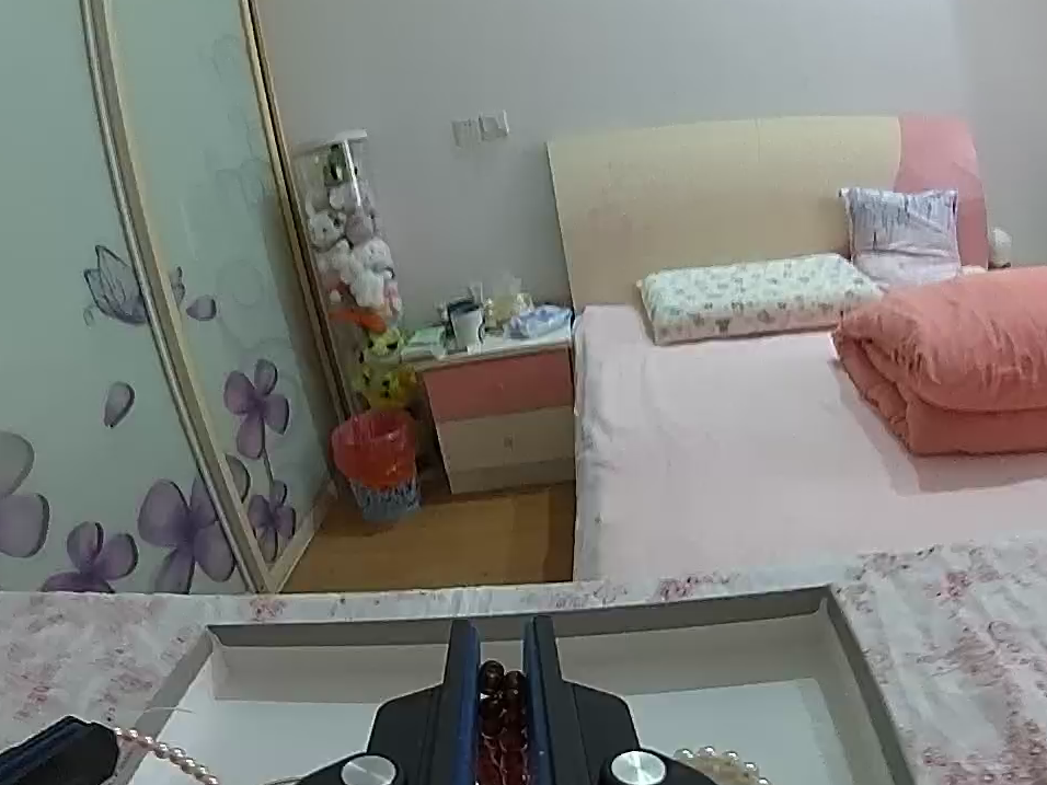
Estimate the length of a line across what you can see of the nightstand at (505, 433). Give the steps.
Physical size ~ 46.1 cm
Edge pixels: (492, 339), (513, 486)
Size in pixels = sqrt((513 - 492)**2 + (486 - 339)**2) = 148 px
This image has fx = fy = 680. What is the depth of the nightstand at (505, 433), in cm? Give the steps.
Distance = focal length * physical size / size in pixels = 680 * 46.1 / 148 = 211.8 cm
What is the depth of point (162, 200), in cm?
142.9
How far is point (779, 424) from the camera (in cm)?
119.8
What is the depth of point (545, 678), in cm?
9.9
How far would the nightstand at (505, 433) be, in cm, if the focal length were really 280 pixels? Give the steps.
Distance = focal length * physical size / size in pixels = 280 * 46.1 / 148 = 87.2 cm
